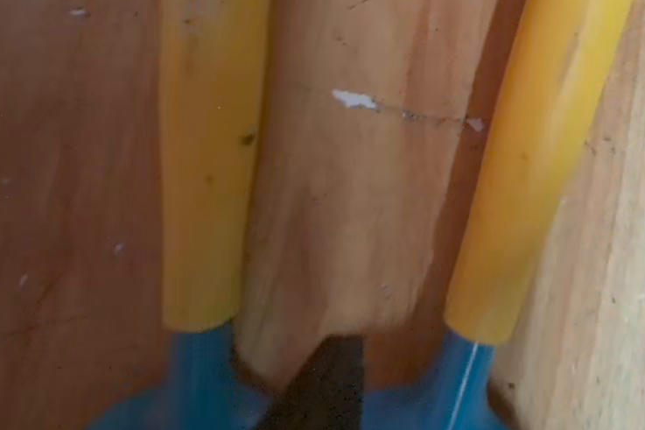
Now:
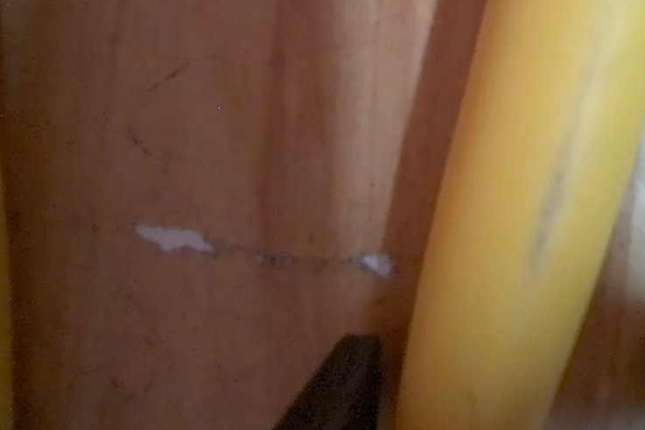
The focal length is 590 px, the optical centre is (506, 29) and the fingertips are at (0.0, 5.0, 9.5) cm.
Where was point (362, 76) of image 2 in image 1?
[475, 7]
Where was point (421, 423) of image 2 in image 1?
[491, 183]
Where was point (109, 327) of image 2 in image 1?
[307, 152]
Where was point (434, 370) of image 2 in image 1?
[502, 149]
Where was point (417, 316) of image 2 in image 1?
[493, 125]
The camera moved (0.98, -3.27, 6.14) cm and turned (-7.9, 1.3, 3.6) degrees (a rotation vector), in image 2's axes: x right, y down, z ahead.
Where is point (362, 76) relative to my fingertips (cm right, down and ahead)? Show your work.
Same point in image 1: (475, 7)
Lens distortion: small
Without the rotation = (475, 7) rotated by (7.9, -1.3, -3.6) degrees = (457, -73)
Parallax in y = -73 - 76 = -149 px
Pixels from centre = -73 - 29 = -102 px
Depth = (focal length * move down - pixels from centre * move ahead) / parallax = (590 * (-3.27) - (-102) * 6.14) / (-149) = (-1929.3 - (-626.28)) / (-149) = -1303.02 / (-149) = 8.7 cm
Right of the camera = (x - centre x) * depth / focal length = (362 - 506) * 8.7 / 590 = -2.1 cm
Down from the camera = (y - centre y) * depth / focal length = (76 - 29) * 8.7 / 590 = 0.7 cm
From the fingertips = (right, down, depth) - fingertips = (-2.1, 0.7, 8.7) - (0.0, 5.0, 9.5) = (-2.1, -4.3, -0.8) cm
Between the fingers? no
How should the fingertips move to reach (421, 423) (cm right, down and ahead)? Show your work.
Same point in image 1: (491, 183)
Lens distortion: small
Without the rotation = (491, 183) rotated by (7.9, -1.3, -3.6) degrees = (485, 100)
Parallax in y = 100 - 423 = -323 px
Pixels from centre = 100 - 29 = 71 px
Depth = (focal length * move down - pixels from centre * move ahead) / parallax = (590 * (-3.27) - 71 * 6.14) / (-323) = (-1929.3 - 435.94) / (-323) = -2365.24 / (-323) = 7.3 cm
Right of the camera: about -1.1 cm
Down from the camera: about 4.6 cm
From the fingertips = (right, down, depth) - fingertips = (-1.1, 4.6, 7.3) - (0.0, 5.0, 9.5) = (-1.1, -0.4, -2.2) cm
Between the fingers? maybe
